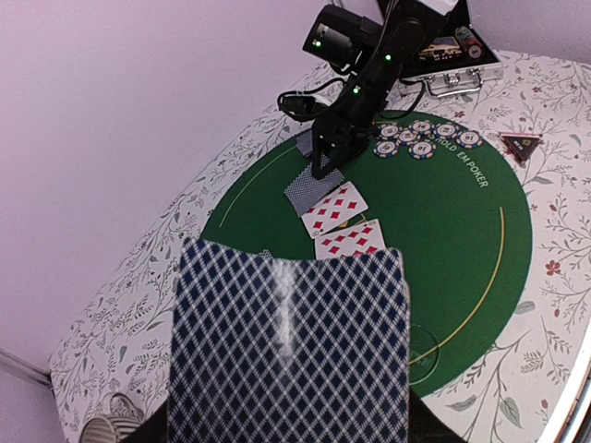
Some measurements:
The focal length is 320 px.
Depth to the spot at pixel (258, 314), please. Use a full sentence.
The spot at pixel (258, 314) is at a depth of 7.1 centimeters.
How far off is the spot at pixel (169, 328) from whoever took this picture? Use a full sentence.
From the viewpoint of this photo, the spot at pixel (169, 328) is 42.0 centimeters away.
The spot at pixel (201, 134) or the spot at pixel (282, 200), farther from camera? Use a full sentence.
Ranking the spot at pixel (201, 134) and the spot at pixel (282, 200) by depth, the farther comes out as the spot at pixel (201, 134).
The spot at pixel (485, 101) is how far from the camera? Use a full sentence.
The spot at pixel (485, 101) has a depth from the camera of 43.0 centimeters.
